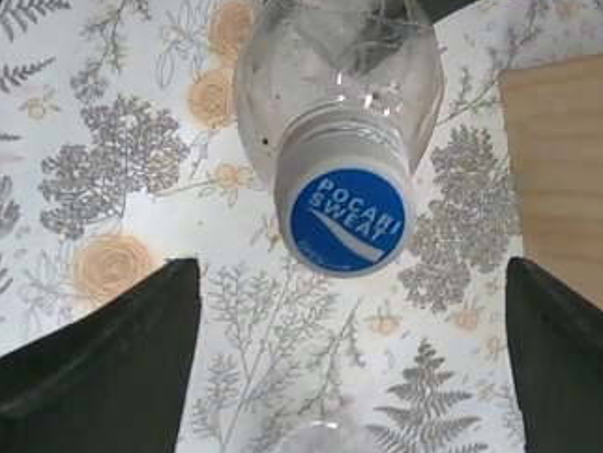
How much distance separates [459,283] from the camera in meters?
0.467

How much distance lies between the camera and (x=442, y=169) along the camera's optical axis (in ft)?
1.498

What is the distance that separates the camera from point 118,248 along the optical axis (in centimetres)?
39.7

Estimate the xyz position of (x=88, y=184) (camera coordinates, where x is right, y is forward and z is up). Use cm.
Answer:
(-10.9, 38.9, 2.2)

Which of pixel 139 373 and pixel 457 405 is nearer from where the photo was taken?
pixel 139 373

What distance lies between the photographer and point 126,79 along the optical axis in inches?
15.38

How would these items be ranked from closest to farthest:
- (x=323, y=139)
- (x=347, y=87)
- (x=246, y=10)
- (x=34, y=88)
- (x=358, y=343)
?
(x=323, y=139) < (x=347, y=87) < (x=34, y=88) < (x=246, y=10) < (x=358, y=343)

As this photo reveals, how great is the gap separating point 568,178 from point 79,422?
38.5 centimetres

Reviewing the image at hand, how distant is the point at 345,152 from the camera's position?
153mm

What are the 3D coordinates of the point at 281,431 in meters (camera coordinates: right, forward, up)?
(-0.011, 0.435, -0.118)

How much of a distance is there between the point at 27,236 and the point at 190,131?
9.8 centimetres

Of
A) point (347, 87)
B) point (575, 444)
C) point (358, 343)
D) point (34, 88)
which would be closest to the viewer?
point (575, 444)

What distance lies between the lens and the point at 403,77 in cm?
19.4

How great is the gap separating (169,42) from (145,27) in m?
0.015

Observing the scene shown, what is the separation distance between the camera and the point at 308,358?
43.7 centimetres

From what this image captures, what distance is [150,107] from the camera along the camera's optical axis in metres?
0.396

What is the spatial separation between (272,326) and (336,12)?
26.0cm

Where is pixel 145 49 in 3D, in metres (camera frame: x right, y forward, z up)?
(-0.083, 0.393, 0.094)

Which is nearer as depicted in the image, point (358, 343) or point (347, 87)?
point (347, 87)

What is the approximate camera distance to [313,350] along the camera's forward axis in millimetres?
438

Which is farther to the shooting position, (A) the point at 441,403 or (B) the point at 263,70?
(A) the point at 441,403

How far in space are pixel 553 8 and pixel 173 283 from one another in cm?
42.5
